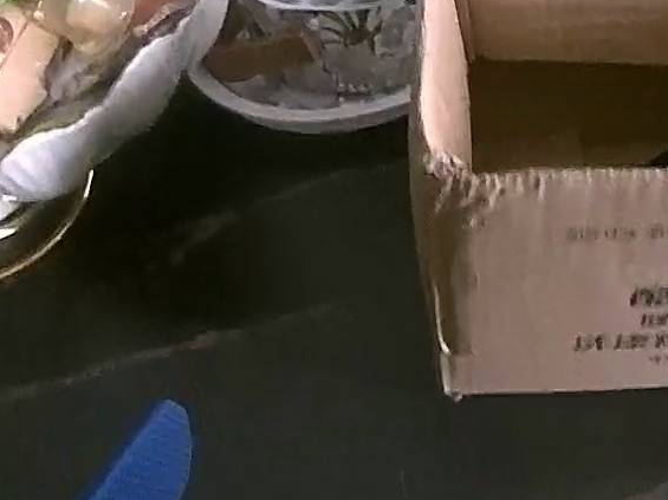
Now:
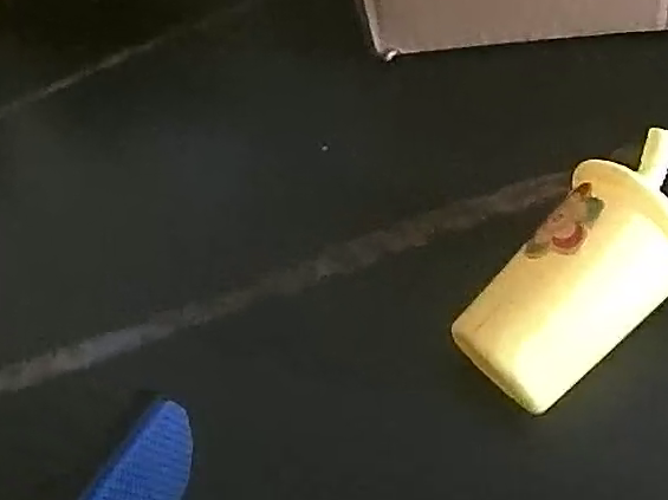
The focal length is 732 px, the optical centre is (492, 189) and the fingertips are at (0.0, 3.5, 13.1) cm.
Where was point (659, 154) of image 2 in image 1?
out of view
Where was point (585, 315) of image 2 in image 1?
out of view
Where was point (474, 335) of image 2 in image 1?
out of view
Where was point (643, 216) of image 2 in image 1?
out of view
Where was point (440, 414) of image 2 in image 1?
out of view
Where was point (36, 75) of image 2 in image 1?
[126, 331]
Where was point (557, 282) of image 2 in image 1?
out of view
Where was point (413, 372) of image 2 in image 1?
out of view
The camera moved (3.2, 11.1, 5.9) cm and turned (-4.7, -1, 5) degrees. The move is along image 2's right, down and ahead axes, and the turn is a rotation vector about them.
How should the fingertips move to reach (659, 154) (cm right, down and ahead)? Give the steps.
Same point in image 1: out of view, so can't triangulate
Estimated depth ≈ 18.1 cm
Right of the camera = (x - centre x) * depth / focal length = (659 - 492) * 18.1 / 732 = 4.1 cm
Down from the camera = (y - centre y) * depth / focal length = (154 - 189) * 18.1 / 732 = -0.9 cm
From the fingertips = (right, down, depth) - fingertips = (4.1, -0.9, 18.1) - (0.0, 3.5, 13.1) = (4.1, -4.4, 5.0) cm
Would the fingertips close on that exact spot? no
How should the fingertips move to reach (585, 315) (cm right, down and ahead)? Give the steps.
Same point in image 1: out of view, so can't triangulate
Estimated depth ≈ 16.6 cm
Right of the camera = (x - centre x) * depth / focal length = (585 - 492) * 16.6 / 732 = 2.1 cm
Down from the camera = (y - centre y) * depth / focal length = (315 - 189) * 16.6 / 732 = 2.9 cm
From the fingertips = (right, down, depth) - fingertips = (2.1, 2.9, 16.6) - (0.0, 3.5, 13.1) = (2.1, -0.6, 3.5) cm
Would the fingertips close on that exact spot? no
